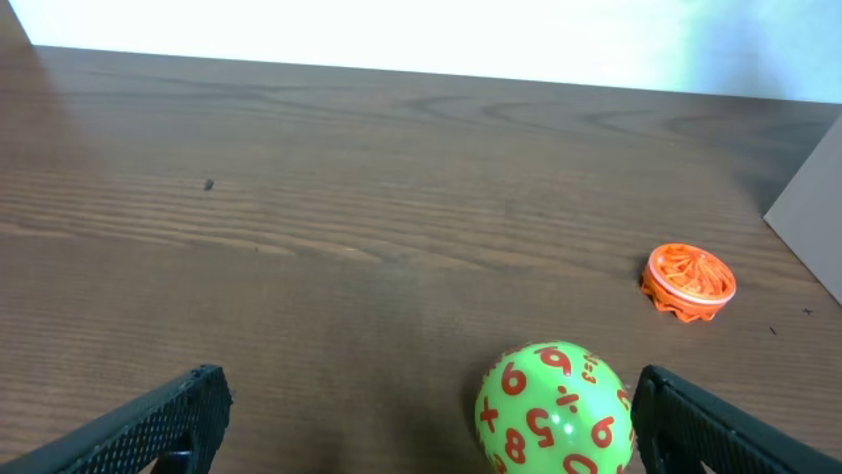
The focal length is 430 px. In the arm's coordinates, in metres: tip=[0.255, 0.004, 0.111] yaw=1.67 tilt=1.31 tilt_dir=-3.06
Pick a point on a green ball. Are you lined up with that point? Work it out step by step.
Green ball: at (554, 402)
Spot straight below the gripper: below the image
Error right in the image ≈ 0.053 m
Error up in the image ≈ 0.029 m
Image right, in the arm's axes = (cos(yaw), sin(yaw)) = (cos(1.67), sin(1.67)) = (-0.099, 0.995)
Image up, in the arm's axes = (-sin(yaw), cos(yaw)) = (-0.995, -0.099)
Move = error right × image right + error up × image up = 0.053 × (-0.099, 0.995) + 0.029 × (-0.995, -0.099) = (-0.034, 0.050) m
Target = tip + move = (0.255, 0.004) + (-0.034, 0.050) = (0.221, 0.054) m
Length of the move = √((-0.034)² + 0.050²) = 0.060 m
Lined up (within 0.02 m)? 0.060 ≥ 0.02, so no
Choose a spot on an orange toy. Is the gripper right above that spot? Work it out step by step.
Orange toy: at (688, 278)
Spot straight below the gripper: below the image
Error right in the image ≈ 0.172 m
Error up in the image ≈ 0.135 m
Image right, in the arm's axes = (cos(yaw), sin(yaw)) = (cos(1.67), sin(1.67)) = (-0.099, 0.995)
Image up, in the arm's axes = (-sin(yaw), cos(yaw)) = (-0.995, -0.099)
Move = error right × image right + error up × image up = 0.172 × (-0.099, 0.995) + 0.135 × (-0.995, -0.099) = (-0.151, 0.158) m
Target = tip + move = (0.255, 0.004) + (-0.151, 0.158) = (0.104, 0.162) m
Length of the move = √((-0.151)² + 0.158²) = 0.219 m
Lined up (within 0.02 m)? 0.219 ≥ 0.02, so no
